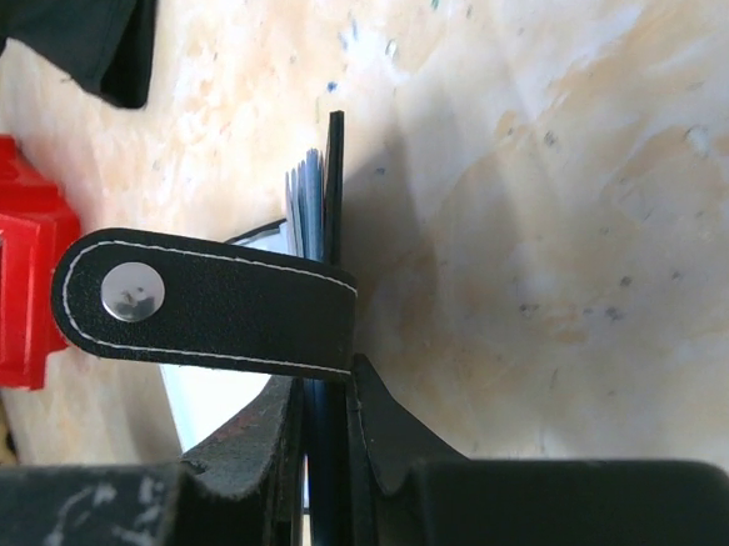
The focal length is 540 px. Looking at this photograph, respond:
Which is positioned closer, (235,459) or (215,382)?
(235,459)

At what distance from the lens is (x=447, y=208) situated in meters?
0.151

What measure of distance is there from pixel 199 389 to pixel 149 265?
17.2cm

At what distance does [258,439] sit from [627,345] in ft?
0.280

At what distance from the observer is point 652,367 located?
0.119 meters

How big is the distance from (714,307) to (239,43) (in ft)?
0.587

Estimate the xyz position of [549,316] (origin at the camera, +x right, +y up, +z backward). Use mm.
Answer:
(45, -11, -134)

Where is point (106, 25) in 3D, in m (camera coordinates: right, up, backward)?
(-0.121, 0.116, -0.250)

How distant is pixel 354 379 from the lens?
0.386 ft

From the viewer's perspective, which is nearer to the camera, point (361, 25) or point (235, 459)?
point (235, 459)

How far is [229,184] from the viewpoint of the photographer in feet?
0.720

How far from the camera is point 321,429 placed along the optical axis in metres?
0.121

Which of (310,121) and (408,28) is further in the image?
(310,121)

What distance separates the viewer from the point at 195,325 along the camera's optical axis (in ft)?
0.294

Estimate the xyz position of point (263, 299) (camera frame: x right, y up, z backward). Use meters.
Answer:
(-0.018, -0.005, -0.096)

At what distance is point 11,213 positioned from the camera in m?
0.294

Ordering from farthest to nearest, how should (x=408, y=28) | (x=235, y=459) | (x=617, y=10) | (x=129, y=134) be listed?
1. (x=129, y=134)
2. (x=408, y=28)
3. (x=617, y=10)
4. (x=235, y=459)

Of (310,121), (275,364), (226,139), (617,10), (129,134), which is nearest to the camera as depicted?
(275,364)

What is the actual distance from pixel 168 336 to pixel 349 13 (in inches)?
4.88

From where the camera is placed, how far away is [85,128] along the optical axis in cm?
31.2

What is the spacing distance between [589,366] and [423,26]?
99 mm

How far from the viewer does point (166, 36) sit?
0.788 feet

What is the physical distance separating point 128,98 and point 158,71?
0.021m
